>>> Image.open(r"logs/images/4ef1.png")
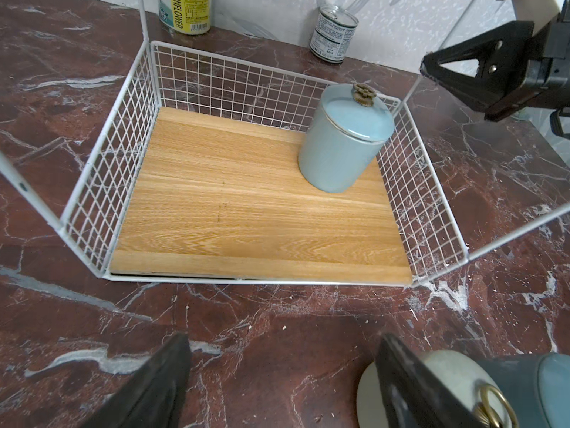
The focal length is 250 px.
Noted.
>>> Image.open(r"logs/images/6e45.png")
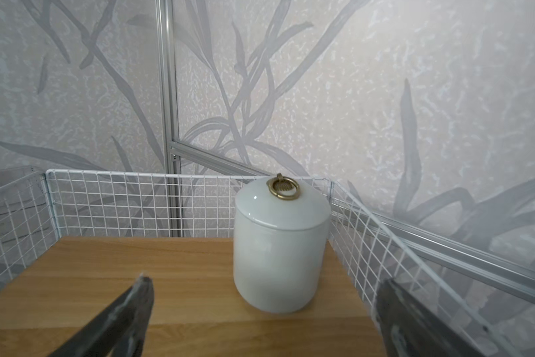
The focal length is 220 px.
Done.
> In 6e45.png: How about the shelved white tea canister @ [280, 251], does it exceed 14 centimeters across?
No.
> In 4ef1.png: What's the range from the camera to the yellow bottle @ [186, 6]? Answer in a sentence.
The camera is separated from the yellow bottle @ [186, 6] by 37.5 centimeters.
